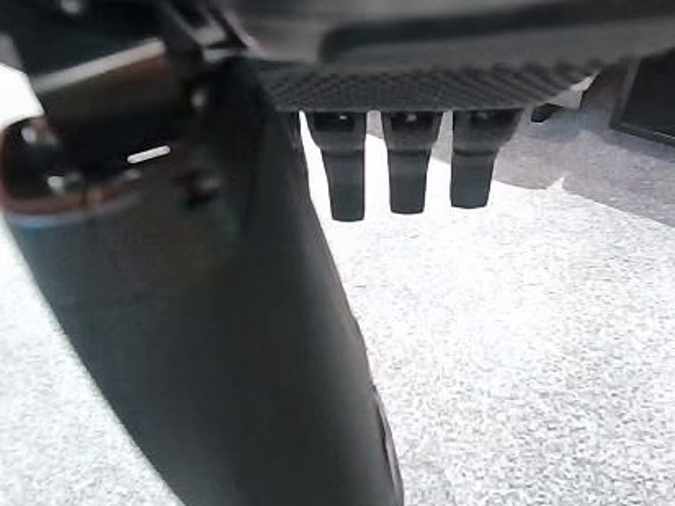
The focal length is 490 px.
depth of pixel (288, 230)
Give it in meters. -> Roughly 0.063 m.
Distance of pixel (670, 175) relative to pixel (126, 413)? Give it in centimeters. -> Best guess: 75.7 cm.
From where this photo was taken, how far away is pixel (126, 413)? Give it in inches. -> Estimated at 2.7 in.
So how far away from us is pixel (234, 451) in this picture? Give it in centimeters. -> Somewhere near 7.3 cm.
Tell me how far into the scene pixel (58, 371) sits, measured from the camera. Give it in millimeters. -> Looks like 550 mm.
